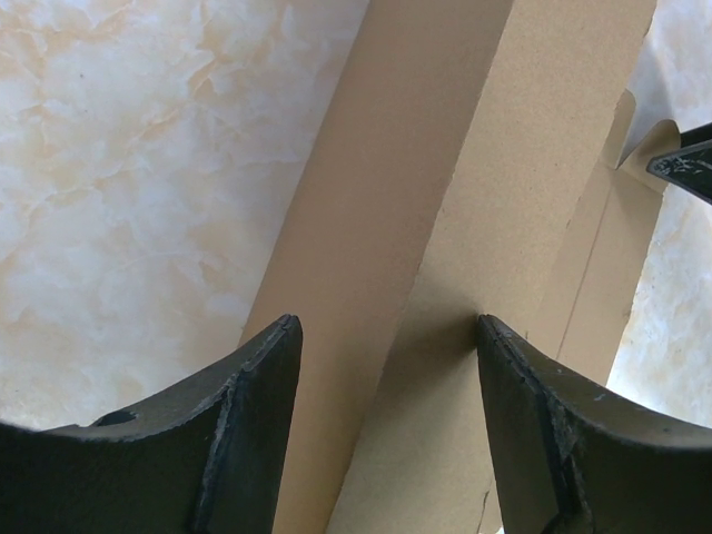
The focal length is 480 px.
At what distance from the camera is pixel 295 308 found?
0.21 m

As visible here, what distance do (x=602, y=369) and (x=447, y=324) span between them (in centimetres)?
31.9

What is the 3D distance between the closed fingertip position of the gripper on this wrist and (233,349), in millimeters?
165

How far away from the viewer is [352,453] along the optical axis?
0.423ft

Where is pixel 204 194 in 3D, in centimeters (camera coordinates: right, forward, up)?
(-8.5, 27.8, 4.1)

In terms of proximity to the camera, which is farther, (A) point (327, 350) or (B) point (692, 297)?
(B) point (692, 297)

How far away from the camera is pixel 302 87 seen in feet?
0.96

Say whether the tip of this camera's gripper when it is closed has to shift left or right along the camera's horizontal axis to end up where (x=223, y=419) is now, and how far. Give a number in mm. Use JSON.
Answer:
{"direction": "left", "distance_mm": 33}

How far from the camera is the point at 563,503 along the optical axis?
2.87 inches

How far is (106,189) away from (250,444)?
0.690 feet

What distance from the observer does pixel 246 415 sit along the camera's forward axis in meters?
0.10

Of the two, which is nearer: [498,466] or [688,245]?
[498,466]

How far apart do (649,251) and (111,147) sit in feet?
1.38

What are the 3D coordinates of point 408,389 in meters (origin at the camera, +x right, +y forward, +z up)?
(0.015, 0.133, -0.034)

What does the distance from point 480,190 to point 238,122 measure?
18.9 centimetres

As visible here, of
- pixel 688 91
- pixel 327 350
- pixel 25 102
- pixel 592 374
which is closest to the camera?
pixel 327 350

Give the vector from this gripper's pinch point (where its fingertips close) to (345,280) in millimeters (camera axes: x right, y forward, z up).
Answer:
(-13, 21, 14)

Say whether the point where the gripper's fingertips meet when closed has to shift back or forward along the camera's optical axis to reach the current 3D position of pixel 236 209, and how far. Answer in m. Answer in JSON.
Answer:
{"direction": "forward", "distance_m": 0.136}

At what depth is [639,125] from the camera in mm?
394

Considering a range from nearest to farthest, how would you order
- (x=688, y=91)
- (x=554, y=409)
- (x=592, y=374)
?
(x=554, y=409)
(x=592, y=374)
(x=688, y=91)

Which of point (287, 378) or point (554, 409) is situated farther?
point (287, 378)

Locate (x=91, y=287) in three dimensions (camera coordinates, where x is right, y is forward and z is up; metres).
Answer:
(-0.139, 0.261, -0.011)

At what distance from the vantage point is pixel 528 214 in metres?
0.14

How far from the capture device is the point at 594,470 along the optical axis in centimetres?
6.2

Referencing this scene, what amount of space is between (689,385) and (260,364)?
0.49 meters

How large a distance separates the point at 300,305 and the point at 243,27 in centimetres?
17.6

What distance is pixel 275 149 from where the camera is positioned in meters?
0.29
